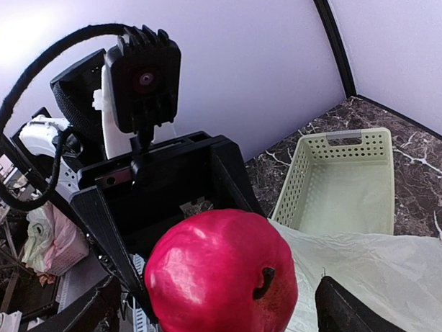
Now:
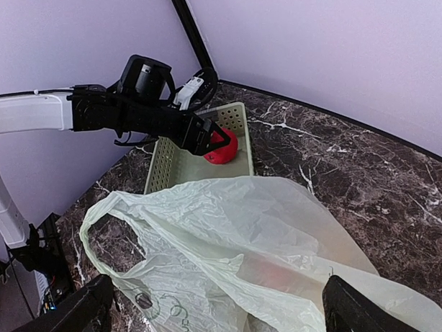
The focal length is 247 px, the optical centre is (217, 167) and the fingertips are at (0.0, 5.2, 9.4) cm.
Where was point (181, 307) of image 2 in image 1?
out of view
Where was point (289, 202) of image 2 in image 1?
[437, 268]
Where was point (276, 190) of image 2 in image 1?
[428, 254]
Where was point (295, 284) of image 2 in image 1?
out of view
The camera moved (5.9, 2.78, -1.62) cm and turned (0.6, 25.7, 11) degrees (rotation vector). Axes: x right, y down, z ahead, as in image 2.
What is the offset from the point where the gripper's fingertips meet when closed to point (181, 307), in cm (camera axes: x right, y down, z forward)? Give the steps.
Same point in image 1: out of view, so can't triangulate
Depth by eye ≈ 24.8 cm
Right of the camera ≈ -4.2 cm
Down from the camera ≈ 16.0 cm
Offset = (right, down, depth) - fingertips = (-4.2, 16.0, 24.8) - (0.0, 5.2, 9.4) = (-4.2, 10.8, 15.4) cm
Would the fingertips close on that exact spot? no
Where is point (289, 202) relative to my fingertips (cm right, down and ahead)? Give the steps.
Same point in image 1: (437, 268)
Lens distortion: too large to triangulate
Depth by eye ≈ 24.8 cm
Right of the camera ≈ 7.5 cm
Down from the camera ≈ 3.6 cm
Offset = (right, down, depth) - fingertips = (7.5, 3.6, 24.8) - (0.0, 5.2, 9.4) = (7.5, -1.6, 15.4) cm
Would the fingertips close on that exact spot? no
